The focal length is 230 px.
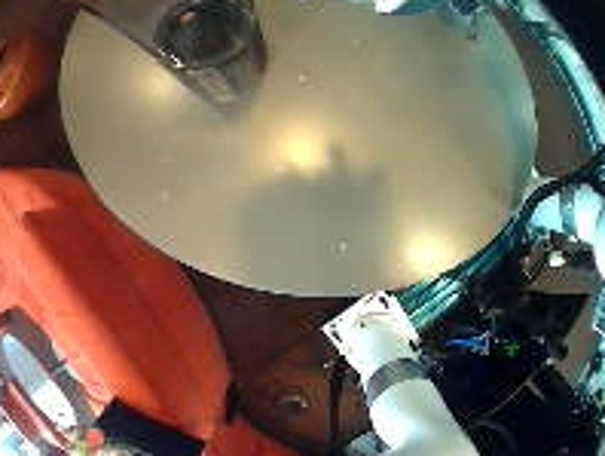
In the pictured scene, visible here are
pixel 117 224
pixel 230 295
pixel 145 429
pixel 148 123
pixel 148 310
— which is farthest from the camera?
pixel 230 295

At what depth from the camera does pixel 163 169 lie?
0.940 feet

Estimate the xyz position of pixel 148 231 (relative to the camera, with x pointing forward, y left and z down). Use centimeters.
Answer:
(29.5, 22.9, -0.4)

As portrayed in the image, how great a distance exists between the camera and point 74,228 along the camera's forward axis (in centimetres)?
56.4

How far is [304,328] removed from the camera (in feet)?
3.712

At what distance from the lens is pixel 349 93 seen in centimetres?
29.1

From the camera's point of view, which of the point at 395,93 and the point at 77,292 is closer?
the point at 395,93

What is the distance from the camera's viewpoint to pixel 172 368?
606 millimetres

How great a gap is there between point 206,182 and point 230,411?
1.442m

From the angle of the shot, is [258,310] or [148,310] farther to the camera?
[258,310]

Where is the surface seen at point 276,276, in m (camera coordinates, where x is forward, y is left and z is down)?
(0.315, 0.035, 0.068)

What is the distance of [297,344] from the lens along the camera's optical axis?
3.742 feet

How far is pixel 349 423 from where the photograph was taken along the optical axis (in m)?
1.250

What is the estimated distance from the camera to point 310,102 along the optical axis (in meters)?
0.289

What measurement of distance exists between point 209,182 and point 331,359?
1.208 m

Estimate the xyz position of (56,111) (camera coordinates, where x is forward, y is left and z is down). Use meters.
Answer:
(0.886, 1.508, -0.920)

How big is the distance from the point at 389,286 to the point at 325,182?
0.169 m

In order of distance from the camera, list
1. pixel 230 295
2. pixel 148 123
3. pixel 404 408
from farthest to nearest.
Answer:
1. pixel 230 295
2. pixel 148 123
3. pixel 404 408

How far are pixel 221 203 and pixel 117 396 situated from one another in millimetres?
791

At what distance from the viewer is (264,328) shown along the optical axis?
1119mm

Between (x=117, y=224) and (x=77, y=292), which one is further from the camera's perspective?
(x=117, y=224)

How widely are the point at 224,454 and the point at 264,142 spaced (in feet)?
4.785

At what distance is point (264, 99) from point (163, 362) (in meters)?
0.805
